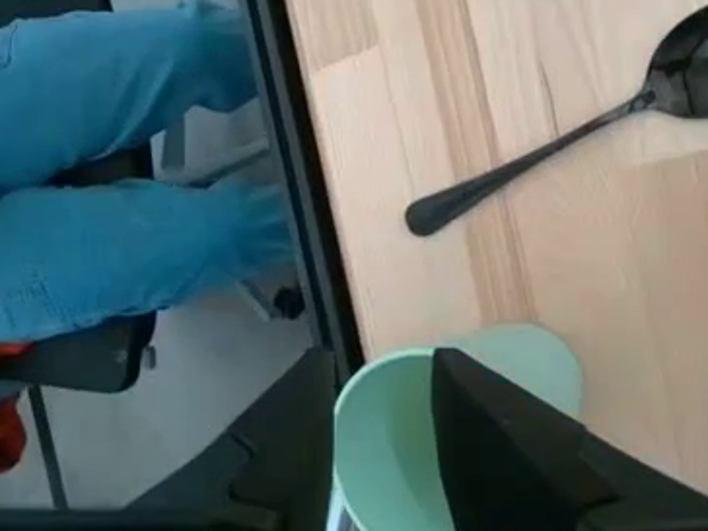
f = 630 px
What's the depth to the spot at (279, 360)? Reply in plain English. The distance between the lens and the spot at (279, 360) is 46.9 in.
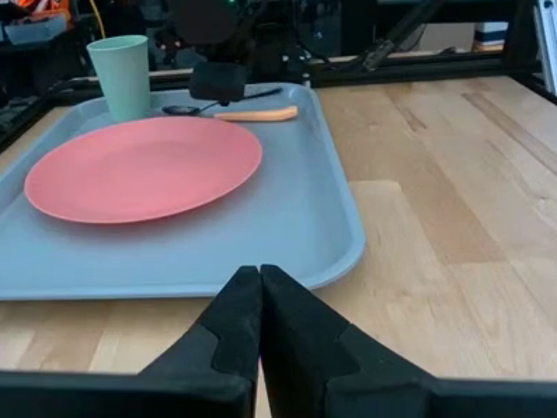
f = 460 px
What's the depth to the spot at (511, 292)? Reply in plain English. The distance between the lens and the spot at (511, 292) is 12.8 in.
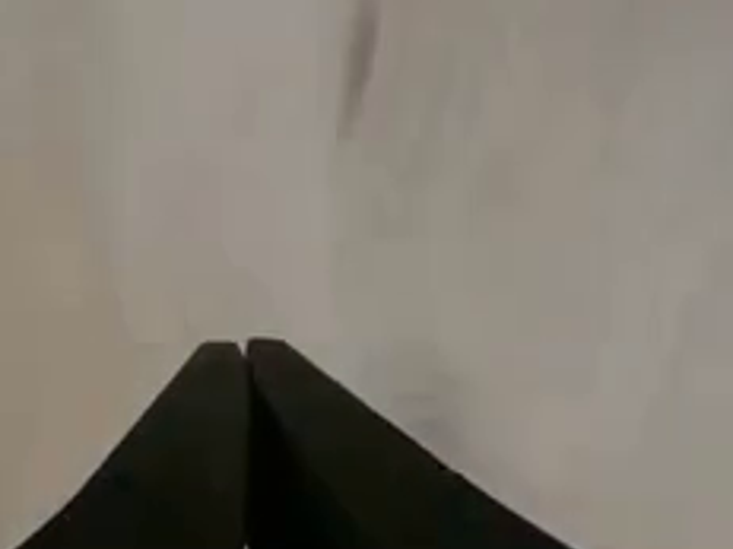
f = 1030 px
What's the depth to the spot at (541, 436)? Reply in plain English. The distance between the lens and the spot at (541, 436) is 9.2 in.
